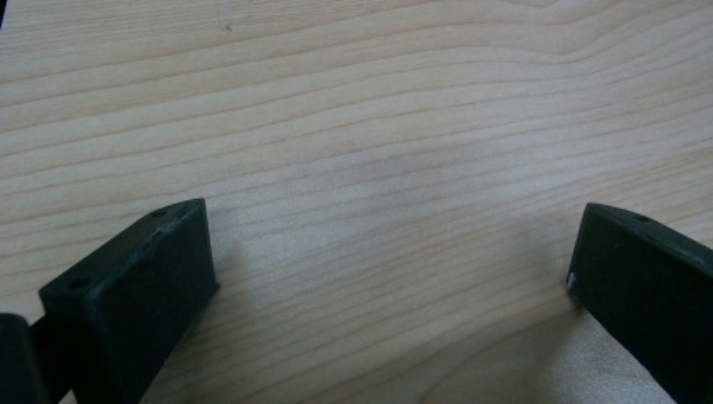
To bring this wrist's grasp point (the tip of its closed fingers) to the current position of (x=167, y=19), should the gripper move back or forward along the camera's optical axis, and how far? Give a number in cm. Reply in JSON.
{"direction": "forward", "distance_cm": 2.4}

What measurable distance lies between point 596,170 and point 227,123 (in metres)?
0.118

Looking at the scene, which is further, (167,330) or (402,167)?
(402,167)

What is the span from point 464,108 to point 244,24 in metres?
0.087

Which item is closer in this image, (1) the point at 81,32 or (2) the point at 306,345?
(2) the point at 306,345

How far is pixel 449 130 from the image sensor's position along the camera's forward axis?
0.389ft

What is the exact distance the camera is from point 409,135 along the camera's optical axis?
118 mm

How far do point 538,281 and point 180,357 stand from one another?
3.73 inches

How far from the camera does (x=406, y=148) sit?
0.115m

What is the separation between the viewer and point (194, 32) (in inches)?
5.30

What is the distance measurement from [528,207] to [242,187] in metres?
0.085

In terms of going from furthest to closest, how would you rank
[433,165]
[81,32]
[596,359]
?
[81,32] → [433,165] → [596,359]

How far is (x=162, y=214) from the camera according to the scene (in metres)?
0.076

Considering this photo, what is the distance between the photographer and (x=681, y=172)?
11.3 cm

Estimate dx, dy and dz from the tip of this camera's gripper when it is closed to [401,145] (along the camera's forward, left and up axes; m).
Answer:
(0.002, -0.004, 0.025)

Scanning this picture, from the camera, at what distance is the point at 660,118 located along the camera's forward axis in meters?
0.121

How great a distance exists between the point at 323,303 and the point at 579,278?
2.49 inches

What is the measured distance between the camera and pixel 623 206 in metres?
0.108

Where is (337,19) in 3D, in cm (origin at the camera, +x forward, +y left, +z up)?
(13.9, 0.7, 7.0)

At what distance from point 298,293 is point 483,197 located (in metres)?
0.060

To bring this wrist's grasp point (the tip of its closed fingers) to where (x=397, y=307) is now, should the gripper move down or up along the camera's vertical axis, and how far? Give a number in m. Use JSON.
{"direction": "down", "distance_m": 0.020}

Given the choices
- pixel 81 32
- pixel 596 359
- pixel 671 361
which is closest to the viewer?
pixel 671 361

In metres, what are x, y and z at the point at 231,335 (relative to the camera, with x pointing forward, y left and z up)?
(0.092, 0.032, -0.034)

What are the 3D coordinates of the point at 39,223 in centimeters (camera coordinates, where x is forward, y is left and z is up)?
(10.3, 9.0, -0.6)

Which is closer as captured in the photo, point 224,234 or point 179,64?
point 224,234

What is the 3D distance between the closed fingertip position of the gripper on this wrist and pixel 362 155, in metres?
0.023

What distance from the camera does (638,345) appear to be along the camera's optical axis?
0.070 metres
